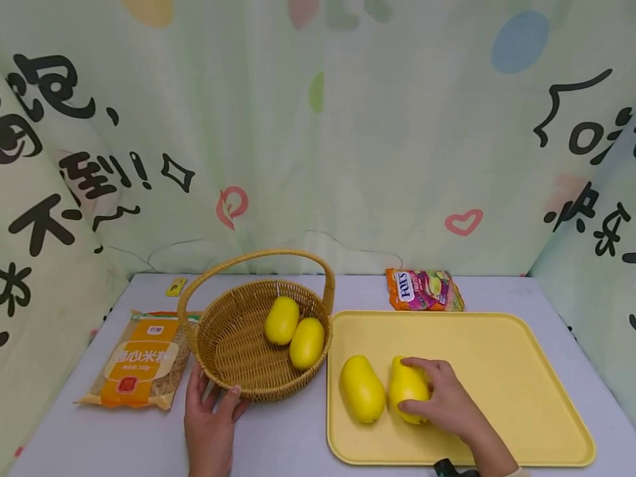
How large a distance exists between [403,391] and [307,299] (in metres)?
0.26

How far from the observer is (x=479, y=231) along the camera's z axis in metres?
0.72

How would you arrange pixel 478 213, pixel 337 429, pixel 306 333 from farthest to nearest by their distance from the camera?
pixel 478 213 → pixel 306 333 → pixel 337 429

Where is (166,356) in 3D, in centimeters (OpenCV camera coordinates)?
(-28.0, 24.3, 60.7)

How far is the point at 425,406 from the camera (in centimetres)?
47.5

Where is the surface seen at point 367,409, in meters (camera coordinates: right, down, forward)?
(0.082, 0.312, 0.528)

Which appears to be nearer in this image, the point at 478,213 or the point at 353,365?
the point at 353,365

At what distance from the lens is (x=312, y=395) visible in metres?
0.59

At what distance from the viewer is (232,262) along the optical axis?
456 millimetres

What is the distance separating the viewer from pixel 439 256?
776 mm

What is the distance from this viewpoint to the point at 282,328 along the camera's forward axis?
2.053ft

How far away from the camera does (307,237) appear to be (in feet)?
2.44

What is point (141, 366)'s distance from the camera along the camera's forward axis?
588 millimetres

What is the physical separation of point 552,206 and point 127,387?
894mm

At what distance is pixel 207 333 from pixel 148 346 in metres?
0.11

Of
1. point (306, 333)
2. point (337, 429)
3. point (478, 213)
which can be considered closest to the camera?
point (337, 429)

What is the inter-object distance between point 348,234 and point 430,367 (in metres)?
0.34

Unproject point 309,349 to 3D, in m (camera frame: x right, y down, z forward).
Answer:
(-0.016, 0.225, 0.593)

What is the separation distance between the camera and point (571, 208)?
0.68m

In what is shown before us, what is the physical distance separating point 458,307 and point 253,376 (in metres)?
0.46

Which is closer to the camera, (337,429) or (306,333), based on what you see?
(337,429)

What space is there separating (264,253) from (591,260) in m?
0.66
